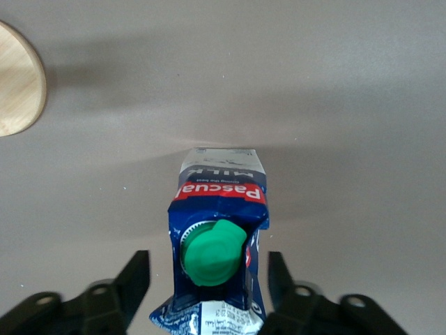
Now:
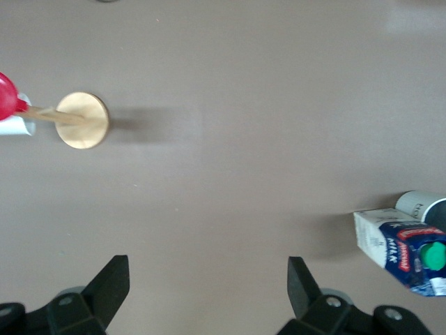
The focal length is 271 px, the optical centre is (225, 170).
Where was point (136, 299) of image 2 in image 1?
out of view
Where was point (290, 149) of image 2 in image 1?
[398, 86]
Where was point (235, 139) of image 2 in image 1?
[301, 80]
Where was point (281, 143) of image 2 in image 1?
[384, 76]
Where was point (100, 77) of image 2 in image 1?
out of view
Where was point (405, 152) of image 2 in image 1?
out of view
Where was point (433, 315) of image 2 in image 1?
out of view
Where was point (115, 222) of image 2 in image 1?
[100, 253]
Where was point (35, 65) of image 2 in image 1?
out of view
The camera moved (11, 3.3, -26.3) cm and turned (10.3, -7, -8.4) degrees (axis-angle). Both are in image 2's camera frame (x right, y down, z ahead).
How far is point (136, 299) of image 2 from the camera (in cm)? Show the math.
Same point in image 1: out of view, so can't triangulate
Depth ≈ 62.1 cm
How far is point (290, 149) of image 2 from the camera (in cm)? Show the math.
Same point in image 1: (398, 86)
Lens distortion: small
Without the rotation = (398, 86) rotated by (-10.3, 7, 8.4) degrees = (450, 162)
Parallax in x = 450 - 290 = 160 px
Pixels from centre = 450 - 225 = 225 px
Depth = (focal length · move right - pixels from centre · move ahead) / parallax = (271 · 11 - 225 · (-26.3)) / 160 = (2981 - (-5917.5)) / 160 = 8898.5 / 160 = 55.6 cm
